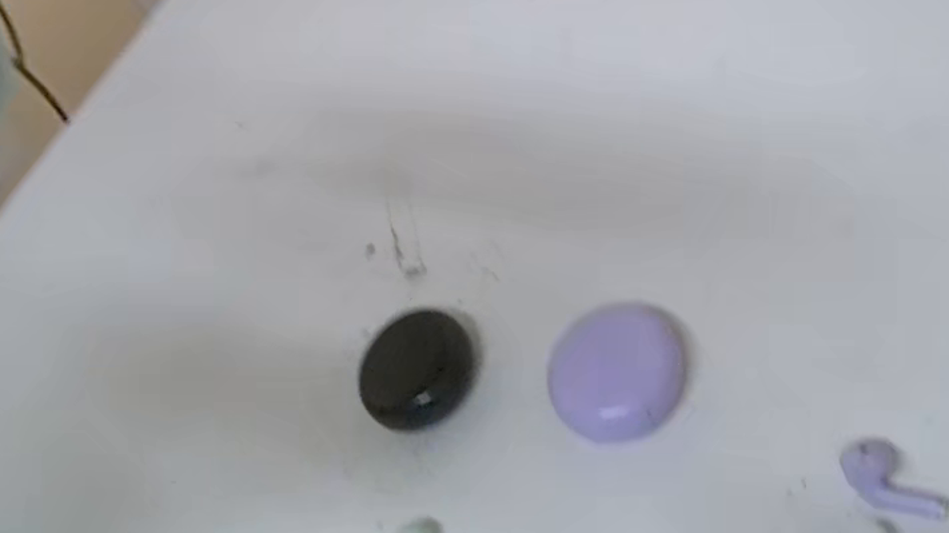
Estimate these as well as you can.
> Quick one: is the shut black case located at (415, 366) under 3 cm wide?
No.
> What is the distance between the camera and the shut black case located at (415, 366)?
35.2 cm.
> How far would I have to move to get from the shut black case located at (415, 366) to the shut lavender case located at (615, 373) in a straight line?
8.5 cm.
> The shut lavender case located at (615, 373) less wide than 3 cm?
No.
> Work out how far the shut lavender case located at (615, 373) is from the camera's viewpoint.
31.4 cm.
